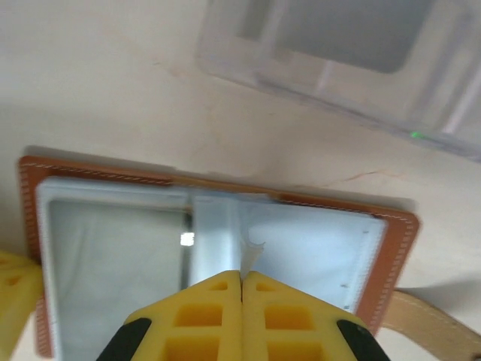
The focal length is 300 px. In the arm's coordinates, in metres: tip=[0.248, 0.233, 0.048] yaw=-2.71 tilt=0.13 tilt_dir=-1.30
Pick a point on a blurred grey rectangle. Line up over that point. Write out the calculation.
Blurred grey rectangle: at (338, 26)
Spot straight below the gripper: (242, 253)
Offset right in the picture ≈ 0.033 m
Offset up in the picture ≈ 0.079 m
Picture right, in the arm's axes = (cos(yaw), sin(yaw)) = (cos(-2.71), sin(-2.71)) = (-0.908, -0.418)
Picture up, in the arm's axes = (-sin(yaw), cos(yaw)) = (0.418, -0.908)
Move = offset right × picture right + offset up × picture up = 0.033 × (-0.908, -0.418) + 0.079 × (0.418, -0.908) = (0.003, -0.086) m
New position = tip + move = (0.248, 0.233) + (0.003, -0.086) = (0.251, 0.147) m
Distance to move = √(0.003² + (-0.086)²) = 0.086 m
Lined up before moving (within 0.02 m)? 0.086 ≥ 0.02, so no
